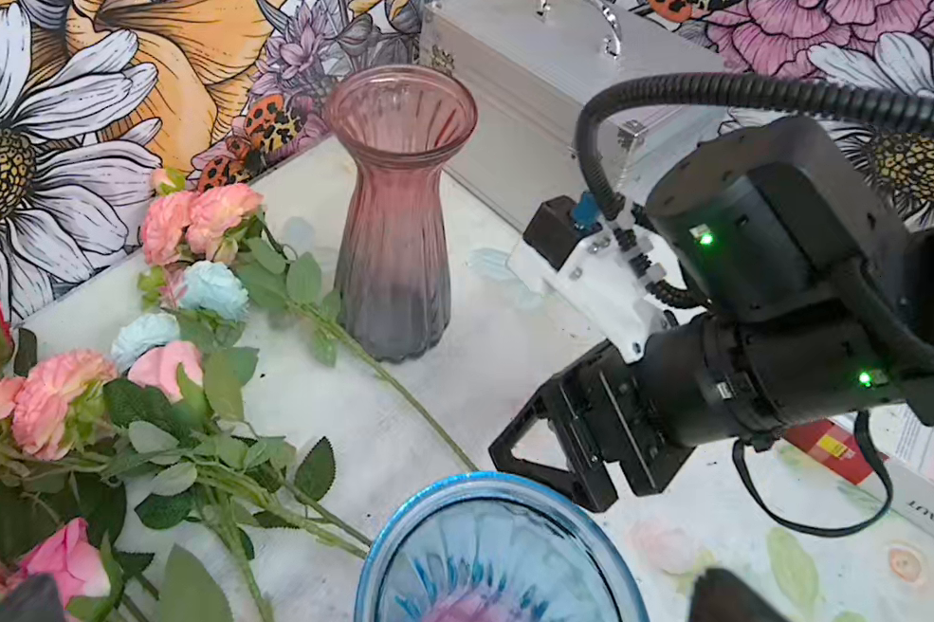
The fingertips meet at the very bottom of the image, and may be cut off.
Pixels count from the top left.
Looking at this frame, should the TCP go left to align with the pink flowers at (62, 391)?
yes

Work out how far the gripper fingertips are from the dark pink vase at (396, 251). Roughly is fine. Answer in a sentence.
It's 37 centimetres.

How much farther forward along the approach axis is the pink flowers at (62, 391) than the fingertips? Roughly is fine. Tell me briefly.
28 centimetres from the fingertips.

